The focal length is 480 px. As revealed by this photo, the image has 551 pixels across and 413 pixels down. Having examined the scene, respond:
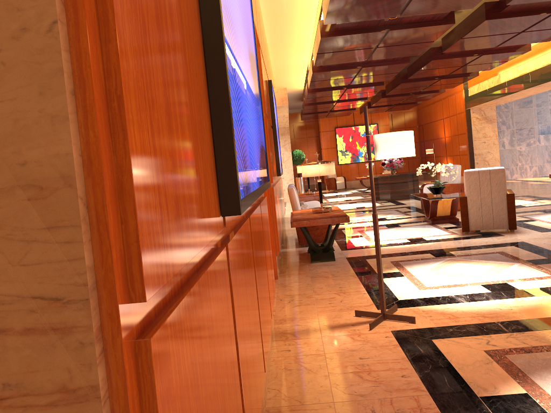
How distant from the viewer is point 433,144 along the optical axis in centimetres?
2032

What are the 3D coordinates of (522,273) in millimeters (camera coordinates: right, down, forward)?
(2394, 840, 4627)

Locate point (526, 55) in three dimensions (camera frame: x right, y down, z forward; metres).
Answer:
(6.86, -3.62, 13.03)

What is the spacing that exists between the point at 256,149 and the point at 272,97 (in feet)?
16.1

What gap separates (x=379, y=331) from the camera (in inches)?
136

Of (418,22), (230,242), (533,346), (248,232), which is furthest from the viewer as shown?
(418,22)

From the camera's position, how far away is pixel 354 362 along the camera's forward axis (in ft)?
9.77

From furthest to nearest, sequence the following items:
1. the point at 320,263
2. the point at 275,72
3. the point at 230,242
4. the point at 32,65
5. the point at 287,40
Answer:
the point at 275,72 → the point at 287,40 → the point at 320,263 → the point at 230,242 → the point at 32,65

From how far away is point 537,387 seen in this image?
96.3 inches

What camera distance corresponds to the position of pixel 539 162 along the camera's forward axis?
57.5 ft

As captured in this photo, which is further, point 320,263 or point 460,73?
point 460,73

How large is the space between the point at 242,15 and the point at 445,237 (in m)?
5.60

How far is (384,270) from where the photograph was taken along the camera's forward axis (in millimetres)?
5311

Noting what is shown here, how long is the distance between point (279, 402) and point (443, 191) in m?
7.59

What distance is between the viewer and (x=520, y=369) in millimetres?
2669

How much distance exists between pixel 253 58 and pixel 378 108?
1750 centimetres

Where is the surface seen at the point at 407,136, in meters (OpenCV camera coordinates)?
(0.97, -0.37, 3.52)

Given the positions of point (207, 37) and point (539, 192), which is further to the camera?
point (539, 192)

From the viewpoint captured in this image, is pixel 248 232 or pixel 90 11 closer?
pixel 90 11

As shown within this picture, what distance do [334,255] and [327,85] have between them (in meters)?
7.08

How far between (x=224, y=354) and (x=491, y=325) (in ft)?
9.17

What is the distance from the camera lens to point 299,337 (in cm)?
350

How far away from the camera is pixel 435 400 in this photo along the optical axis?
2418 mm
